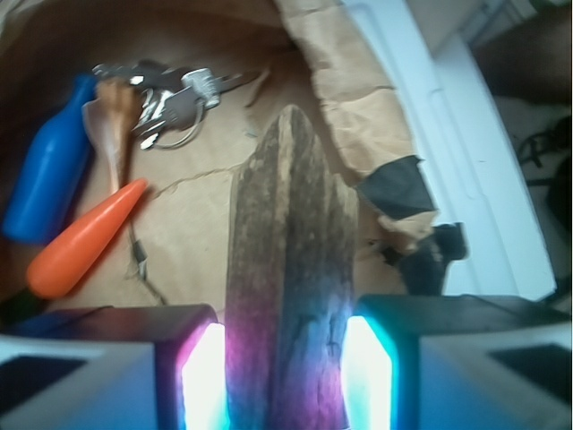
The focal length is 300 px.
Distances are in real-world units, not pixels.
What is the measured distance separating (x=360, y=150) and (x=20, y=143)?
236 millimetres

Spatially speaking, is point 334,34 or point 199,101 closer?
point 334,34

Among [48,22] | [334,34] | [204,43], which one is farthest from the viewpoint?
[204,43]

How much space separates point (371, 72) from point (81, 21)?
180mm

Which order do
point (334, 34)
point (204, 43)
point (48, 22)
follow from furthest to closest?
point (204, 43) → point (48, 22) → point (334, 34)

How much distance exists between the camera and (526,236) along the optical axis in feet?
0.694

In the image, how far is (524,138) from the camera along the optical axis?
0.217 meters

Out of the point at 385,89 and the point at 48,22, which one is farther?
the point at 48,22

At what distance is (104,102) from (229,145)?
0.280 feet

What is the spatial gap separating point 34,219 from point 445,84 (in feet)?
0.981

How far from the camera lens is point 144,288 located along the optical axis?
0.655 ft

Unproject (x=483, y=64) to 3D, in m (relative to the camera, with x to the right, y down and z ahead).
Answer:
(0.166, -0.121, 0.216)

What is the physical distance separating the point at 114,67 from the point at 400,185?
0.636 ft

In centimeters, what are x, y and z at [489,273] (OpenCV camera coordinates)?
(16.0, 4.0, 20.8)

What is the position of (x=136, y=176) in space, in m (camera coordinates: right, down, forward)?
(-0.096, -0.030, 0.206)

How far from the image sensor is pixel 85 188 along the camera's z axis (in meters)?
0.203

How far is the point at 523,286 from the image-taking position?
20.9 centimetres

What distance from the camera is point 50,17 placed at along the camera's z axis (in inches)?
6.05

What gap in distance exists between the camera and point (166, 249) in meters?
0.203

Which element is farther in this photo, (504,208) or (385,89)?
(504,208)

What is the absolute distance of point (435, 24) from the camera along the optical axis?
18.3cm

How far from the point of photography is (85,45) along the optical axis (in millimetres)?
179
